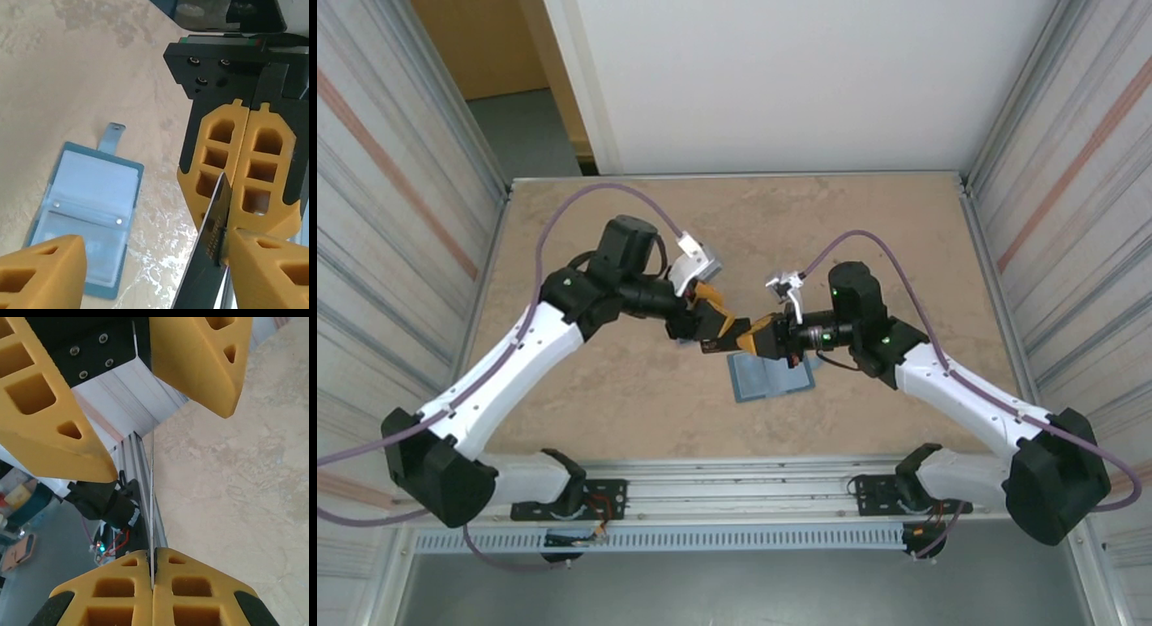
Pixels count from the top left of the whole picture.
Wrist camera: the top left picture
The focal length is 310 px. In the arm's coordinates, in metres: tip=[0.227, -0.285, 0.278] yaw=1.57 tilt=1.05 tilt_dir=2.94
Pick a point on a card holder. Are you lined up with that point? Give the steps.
Card holder: pixel (87, 217)
Going straight down, the gripper lands at: (68, 298)
Error right in the picture: about 0.009 m
Error up in the picture: about 0.080 m
Picture right, in the arm's axes = (cos(yaw), sin(yaw)) = (cos(1.57), sin(1.57)) = (0.001, 1.000)
Picture up, in the arm's axes = (-sin(yaw), cos(yaw)) = (-1.000, 0.001)
Move = error right * picture right + error up * picture up = 0.009 * (0.001, 1.000) + 0.080 * (-1.000, 0.001) = (-0.080, 0.009) m
Target = tip + move = (0.227, -0.285) + (-0.080, 0.009) = (0.147, -0.276) m
Length of the move = sqrt((-0.080)^2 + 0.009^2) = 0.081 m
Lined up (within 0.02 m)? 0.081 >= 0.02, so no
